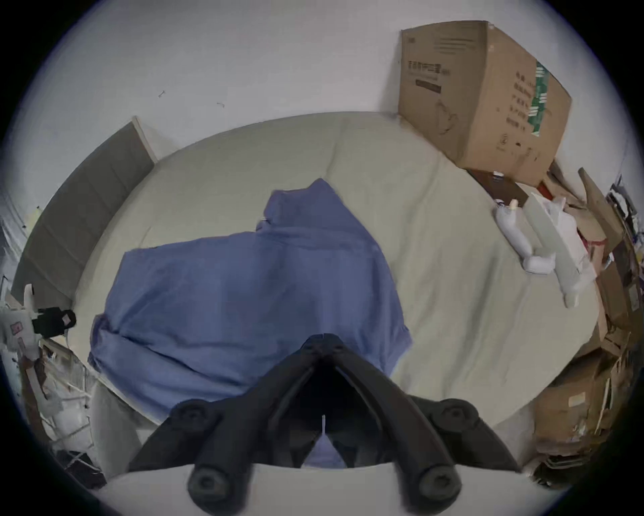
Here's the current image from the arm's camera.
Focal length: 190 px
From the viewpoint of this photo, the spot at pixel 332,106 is 76.9 centimeters away.
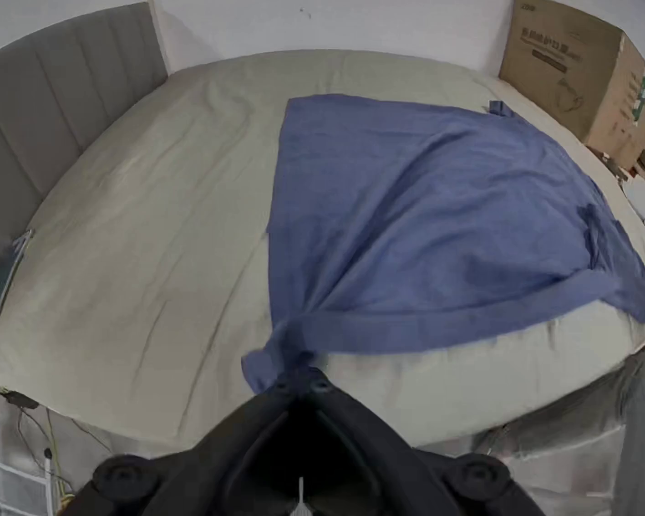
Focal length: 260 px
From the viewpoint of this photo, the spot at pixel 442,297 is 18.7 centimeters away.
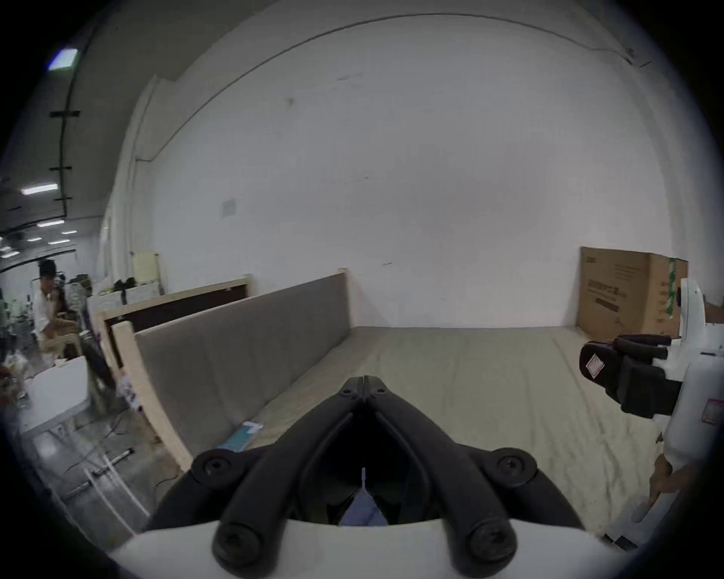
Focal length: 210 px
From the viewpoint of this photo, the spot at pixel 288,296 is 77.8 centimeters away.
